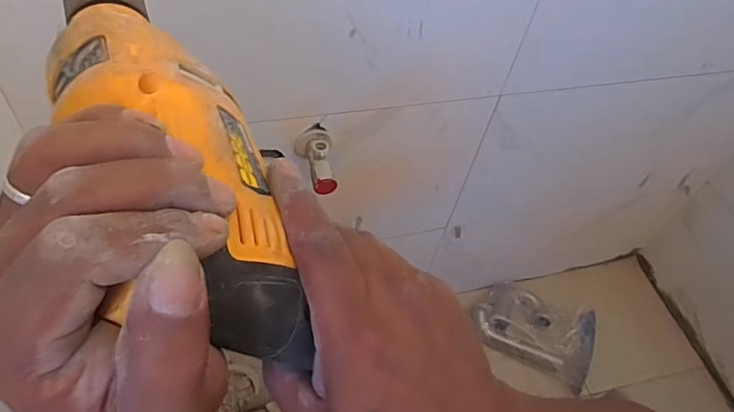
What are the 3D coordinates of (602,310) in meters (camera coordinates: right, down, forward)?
(0.553, 0.247, 1.183)

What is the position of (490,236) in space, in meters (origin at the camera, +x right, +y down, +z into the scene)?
(0.294, 0.072, 1.201)

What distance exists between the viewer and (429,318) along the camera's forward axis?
209 mm

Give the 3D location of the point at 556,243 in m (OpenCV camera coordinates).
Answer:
(0.438, 0.087, 1.168)

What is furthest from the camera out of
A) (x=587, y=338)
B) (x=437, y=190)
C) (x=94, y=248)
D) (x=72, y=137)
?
(x=587, y=338)

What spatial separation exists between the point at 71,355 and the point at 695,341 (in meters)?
1.342

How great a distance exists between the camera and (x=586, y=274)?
3.872ft

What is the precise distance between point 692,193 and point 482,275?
1.569 ft

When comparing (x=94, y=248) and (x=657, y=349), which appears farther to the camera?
(x=657, y=349)

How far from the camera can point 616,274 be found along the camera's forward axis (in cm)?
119.0

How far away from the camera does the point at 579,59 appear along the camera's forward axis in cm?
94.5

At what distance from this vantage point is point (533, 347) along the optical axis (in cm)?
103.8

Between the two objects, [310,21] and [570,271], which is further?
[570,271]

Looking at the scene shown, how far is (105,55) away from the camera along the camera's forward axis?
0.209 m

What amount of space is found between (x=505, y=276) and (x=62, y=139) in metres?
1.164

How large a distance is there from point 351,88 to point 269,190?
384 mm

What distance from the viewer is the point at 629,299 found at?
1.198 metres

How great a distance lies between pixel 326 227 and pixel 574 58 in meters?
0.898

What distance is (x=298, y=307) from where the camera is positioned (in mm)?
199

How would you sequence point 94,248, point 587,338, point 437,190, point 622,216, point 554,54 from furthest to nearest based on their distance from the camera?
point 622,216 → point 587,338 → point 554,54 → point 437,190 → point 94,248

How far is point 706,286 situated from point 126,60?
1.252m

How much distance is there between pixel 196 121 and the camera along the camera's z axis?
0.676 feet

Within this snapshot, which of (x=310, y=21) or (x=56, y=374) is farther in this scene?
(x=310, y=21)
